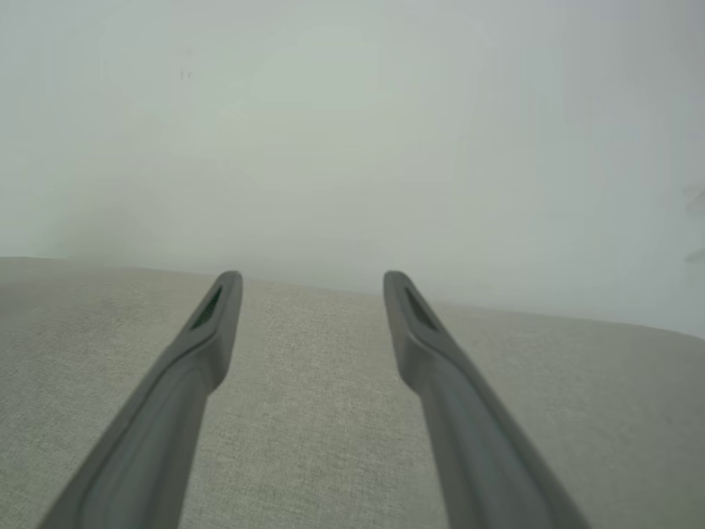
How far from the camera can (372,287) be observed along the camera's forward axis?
63.0 cm

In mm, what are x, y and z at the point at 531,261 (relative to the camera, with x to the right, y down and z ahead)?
(270, -4, 577)

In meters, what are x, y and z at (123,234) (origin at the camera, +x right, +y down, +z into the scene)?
(-0.449, -0.060, 0.653)

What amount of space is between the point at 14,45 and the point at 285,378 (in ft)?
2.364

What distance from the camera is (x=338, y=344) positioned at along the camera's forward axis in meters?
0.355

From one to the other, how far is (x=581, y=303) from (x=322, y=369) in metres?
0.475

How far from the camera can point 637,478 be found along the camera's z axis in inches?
10.12

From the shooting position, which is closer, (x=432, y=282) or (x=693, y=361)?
(x=693, y=361)

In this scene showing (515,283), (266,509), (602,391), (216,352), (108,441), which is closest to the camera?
(108,441)

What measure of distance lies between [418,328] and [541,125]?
1.652ft

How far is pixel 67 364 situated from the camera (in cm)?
30.2

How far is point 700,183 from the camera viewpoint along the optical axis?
1.635 ft

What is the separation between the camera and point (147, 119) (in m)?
0.544

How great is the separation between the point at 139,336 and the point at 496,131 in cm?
50.4

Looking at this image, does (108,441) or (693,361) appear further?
(693,361)

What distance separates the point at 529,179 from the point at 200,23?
512mm

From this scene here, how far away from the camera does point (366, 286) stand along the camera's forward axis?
0.633m

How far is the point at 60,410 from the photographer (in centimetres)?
25.9

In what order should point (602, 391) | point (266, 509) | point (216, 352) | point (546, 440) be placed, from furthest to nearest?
point (602, 391) → point (546, 440) → point (266, 509) → point (216, 352)

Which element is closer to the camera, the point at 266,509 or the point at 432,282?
the point at 266,509

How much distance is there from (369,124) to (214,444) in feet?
1.441

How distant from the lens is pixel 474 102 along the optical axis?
48.6 centimetres

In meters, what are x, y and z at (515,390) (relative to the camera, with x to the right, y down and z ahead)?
(0.137, 0.106, 0.319)
